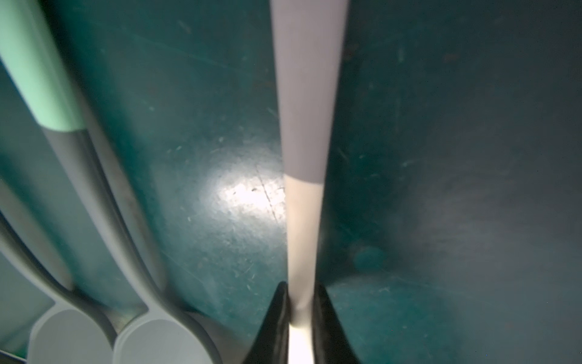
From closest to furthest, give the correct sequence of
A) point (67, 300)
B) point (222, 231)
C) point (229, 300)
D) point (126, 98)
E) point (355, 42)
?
point (355, 42) < point (126, 98) < point (222, 231) < point (229, 300) < point (67, 300)

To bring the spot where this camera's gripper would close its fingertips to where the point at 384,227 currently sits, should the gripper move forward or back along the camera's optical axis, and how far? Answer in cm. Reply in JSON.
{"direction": "back", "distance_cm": 1.8}

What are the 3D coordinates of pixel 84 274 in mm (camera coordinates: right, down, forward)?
(-155, 66, 148)

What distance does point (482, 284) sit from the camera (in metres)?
0.079

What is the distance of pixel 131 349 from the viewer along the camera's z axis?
0.458ft

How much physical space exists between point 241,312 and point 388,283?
0.292ft

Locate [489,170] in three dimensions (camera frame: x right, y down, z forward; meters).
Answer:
(0.057, -0.002, 0.061)

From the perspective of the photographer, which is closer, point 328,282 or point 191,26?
point 191,26

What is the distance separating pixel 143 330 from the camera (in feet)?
0.442

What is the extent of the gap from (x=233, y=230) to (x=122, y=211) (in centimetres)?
6.3

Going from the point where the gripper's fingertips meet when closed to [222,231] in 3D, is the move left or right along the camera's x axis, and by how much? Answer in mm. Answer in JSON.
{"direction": "left", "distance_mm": 36}

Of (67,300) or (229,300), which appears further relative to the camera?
(67,300)

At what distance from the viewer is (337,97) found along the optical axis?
0.061 meters

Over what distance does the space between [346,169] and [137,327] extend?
0.554 ft

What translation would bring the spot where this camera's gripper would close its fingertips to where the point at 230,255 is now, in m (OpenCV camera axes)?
(-0.035, -0.014, 0.009)

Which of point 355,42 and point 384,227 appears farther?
point 384,227

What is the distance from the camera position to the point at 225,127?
0.074 m

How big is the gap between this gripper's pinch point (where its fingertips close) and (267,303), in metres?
0.030

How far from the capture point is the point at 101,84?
7.6 cm

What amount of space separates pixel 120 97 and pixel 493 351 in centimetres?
18.7

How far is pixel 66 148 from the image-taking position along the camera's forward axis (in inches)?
2.89

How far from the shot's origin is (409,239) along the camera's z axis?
0.253 feet

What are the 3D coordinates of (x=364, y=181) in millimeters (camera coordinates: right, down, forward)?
(23, 1, 71)

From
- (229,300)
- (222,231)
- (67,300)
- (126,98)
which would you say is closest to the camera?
(126,98)

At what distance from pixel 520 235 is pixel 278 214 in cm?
8.3

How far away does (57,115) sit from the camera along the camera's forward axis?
0.227 ft
